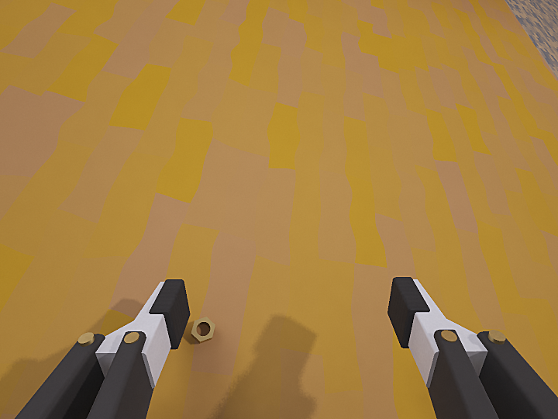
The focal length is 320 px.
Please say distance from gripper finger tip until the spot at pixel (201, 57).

approx 20.9 cm

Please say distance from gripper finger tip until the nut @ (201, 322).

approx 4.3 cm

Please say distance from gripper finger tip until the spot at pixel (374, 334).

approx 6.5 cm

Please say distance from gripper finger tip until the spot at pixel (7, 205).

approx 14.4 cm

